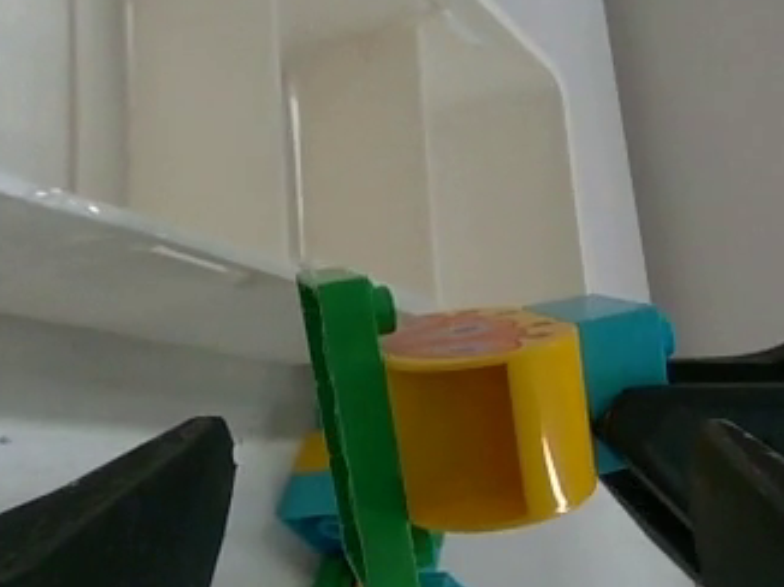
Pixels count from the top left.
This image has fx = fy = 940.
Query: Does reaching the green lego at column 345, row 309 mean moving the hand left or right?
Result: Left for the green lego at column 345, row 309.
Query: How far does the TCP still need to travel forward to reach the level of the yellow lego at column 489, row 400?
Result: That'd be 1.3 cm.
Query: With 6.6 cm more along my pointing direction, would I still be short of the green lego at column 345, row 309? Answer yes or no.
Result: No.
